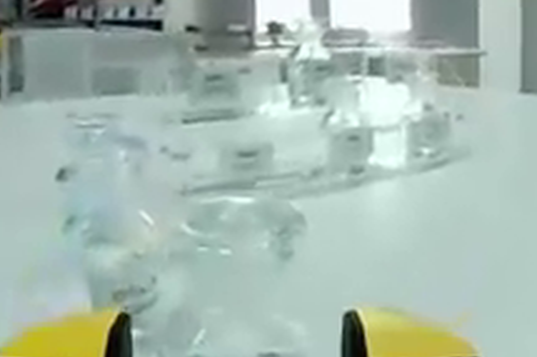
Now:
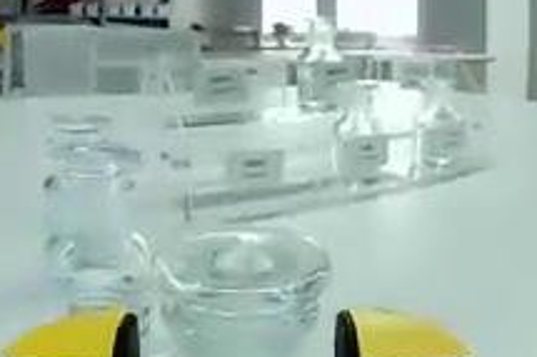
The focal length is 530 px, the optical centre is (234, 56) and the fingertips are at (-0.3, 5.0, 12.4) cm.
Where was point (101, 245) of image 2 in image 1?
[113, 224]
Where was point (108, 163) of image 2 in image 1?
[119, 151]
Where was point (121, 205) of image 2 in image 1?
[130, 190]
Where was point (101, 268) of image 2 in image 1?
[112, 244]
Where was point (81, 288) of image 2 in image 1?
[95, 261]
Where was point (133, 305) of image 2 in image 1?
[136, 287]
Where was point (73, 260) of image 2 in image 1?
[89, 237]
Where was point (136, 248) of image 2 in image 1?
[144, 225]
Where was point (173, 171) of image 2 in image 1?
[173, 163]
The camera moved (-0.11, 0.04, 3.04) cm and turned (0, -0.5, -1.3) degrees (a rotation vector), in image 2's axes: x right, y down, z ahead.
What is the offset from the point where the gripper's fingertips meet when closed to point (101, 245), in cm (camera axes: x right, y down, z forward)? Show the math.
Match in image 1: (113, 224)
Lens distortion: too large to triangulate
Depth by eye ≈ 18.8 cm
Right of the camera ≈ -5.1 cm
Down from the camera ≈ 7.2 cm
From the fingertips = (right, down, depth) − fingertips = (-5.1, 7.2, 18.8) − (-0.3, 5.0, 12.4) = (-4.8, 2.2, 6.4) cm
Between the fingers? no
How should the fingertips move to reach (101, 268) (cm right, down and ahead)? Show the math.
Match in image 1: (112, 244)
Lens distortion: too large to triangulate
Depth by eye ≈ 18.6 cm
Right of the camera ≈ -5.1 cm
Down from the camera ≈ 8.1 cm
From the fingertips = (right, down, depth) − fingertips = (-5.1, 8.1, 18.6) − (-0.3, 5.0, 12.4) = (-4.8, 3.1, 6.2) cm
Between the fingers? no
